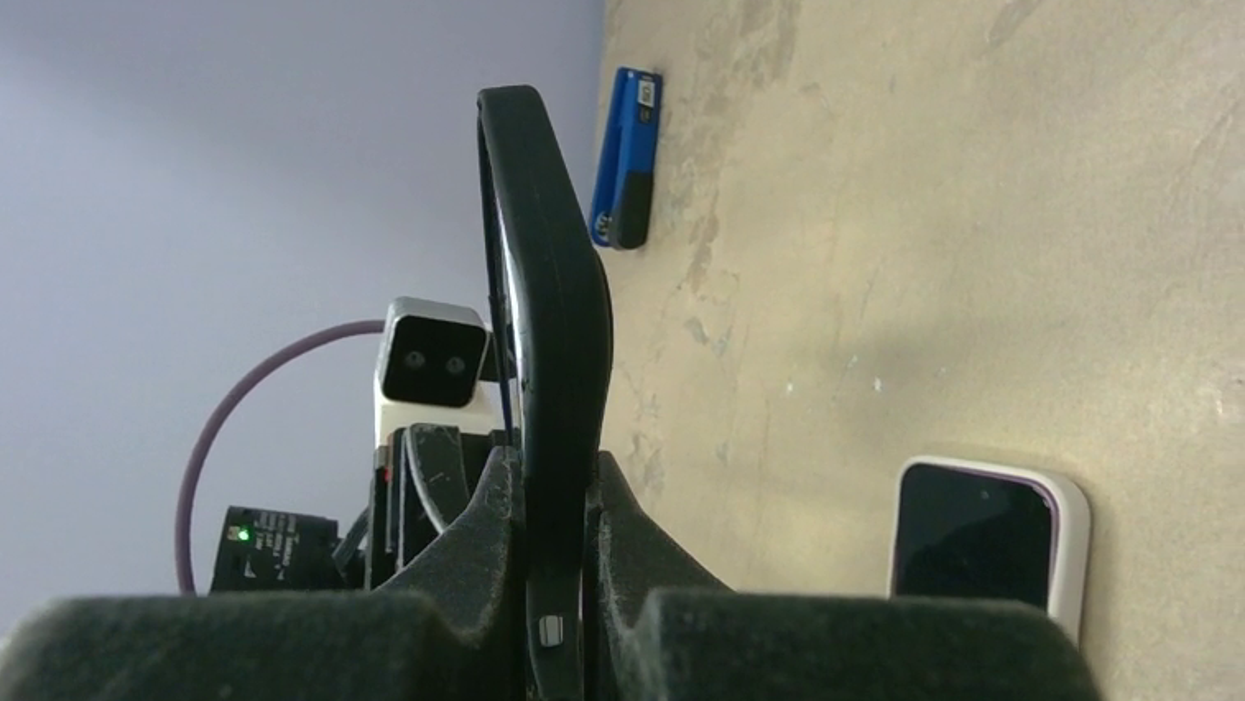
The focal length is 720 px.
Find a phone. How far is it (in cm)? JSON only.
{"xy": [990, 543], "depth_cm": 24.3}
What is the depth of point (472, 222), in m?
0.78
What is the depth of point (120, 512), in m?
0.71
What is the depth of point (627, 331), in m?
0.65
